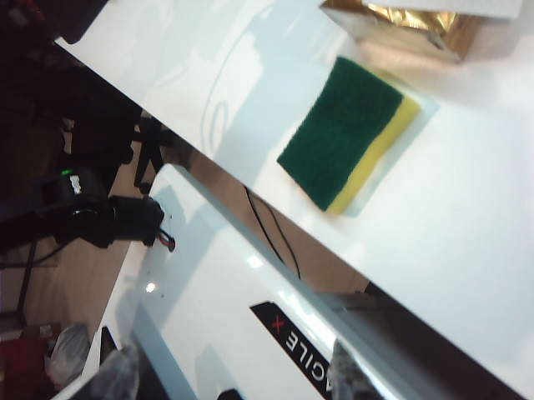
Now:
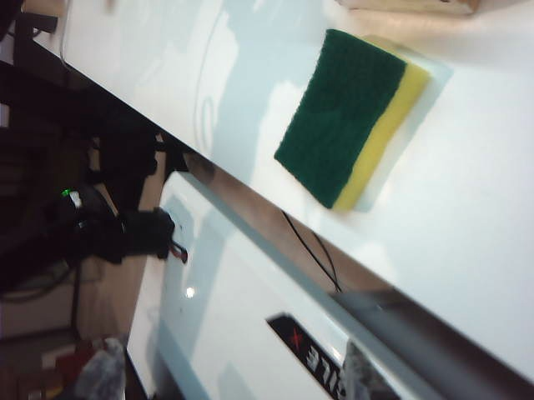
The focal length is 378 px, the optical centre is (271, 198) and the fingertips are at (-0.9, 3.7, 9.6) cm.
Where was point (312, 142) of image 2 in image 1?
[314, 152]
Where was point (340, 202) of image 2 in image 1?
[333, 207]
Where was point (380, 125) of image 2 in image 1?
[376, 144]
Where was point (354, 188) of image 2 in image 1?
[346, 196]
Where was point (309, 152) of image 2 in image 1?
[309, 161]
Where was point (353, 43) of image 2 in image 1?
[359, 72]
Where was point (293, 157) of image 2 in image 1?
[294, 163]
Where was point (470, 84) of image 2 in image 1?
[453, 119]
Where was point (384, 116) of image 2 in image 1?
[380, 137]
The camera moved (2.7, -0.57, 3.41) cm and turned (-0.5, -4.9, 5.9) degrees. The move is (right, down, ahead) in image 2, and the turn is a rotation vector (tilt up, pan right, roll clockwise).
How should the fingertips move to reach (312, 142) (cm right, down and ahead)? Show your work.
Same point in image 1: (314, 152)
Lens distortion: small
With the camera's turn undone = (314, 152) rotated by (0.5, 4.9, -5.9) degrees = (342, 142)
Disparity in x = 342 − 312 = 30 px
Pixels from centre = 342 − 271 = 71 px
Depth = (focal length × move right − pixels from centre × move ahead) / disparity = (378 × 2.7 − 71 × 3.41) / 30 = (1020.6 − 242.11) / 30 = 778.49 / 30 = 25.9 cm
Right of the camera = (x − centre x) × depth / focal length = (312 − 271) × 25.9 / 378 = 2.8 cm
Down from the camera = (y − centre y) × depth / focal length = (142 − 198) × 25.9 / 378 = -3.8 cm
Offset = (right, down, depth) − fingertips = (2.8, -3.8, 25.9) − (-0.9, 3.7, 9.6) = (3.7, -7.5, 16.3) cm
Is that point where the fingertips would close? no
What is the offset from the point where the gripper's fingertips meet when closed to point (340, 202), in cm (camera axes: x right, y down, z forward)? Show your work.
Same point in image 1: (333, 207)
Lens distortion: small
With the camera's turn undone = (333, 207) rotated by (0.5, 4.9, -5.9) degrees = (367, 196)
Disparity in x = 367 − 340 = 27 px
Pixels from centre = 367 − 271 = 96 px
Depth = (focal length × move right − pixels from centre × move ahead) / disparity = (378 × 2.7 − 96 × 3.41) / 27 = (1020.6 − 327.36) / 27 = 693.24 / 27 = 25.7 cm
Right of the camera = (x − centre x) × depth / focal length = (340 − 271) × 25.7 / 378 = 4.7 cm
Down from the camera = (y − centre y) × depth / focal length = (202 − 198) × 25.7 / 378 = 0.3 cm
Offset = (right, down, depth) − fingertips = (4.7, 0.3, 25.7) − (-0.9, 3.7, 9.6) = (5.6, -3.4, 16.1) cm
Is that point where the fingertips would close? no
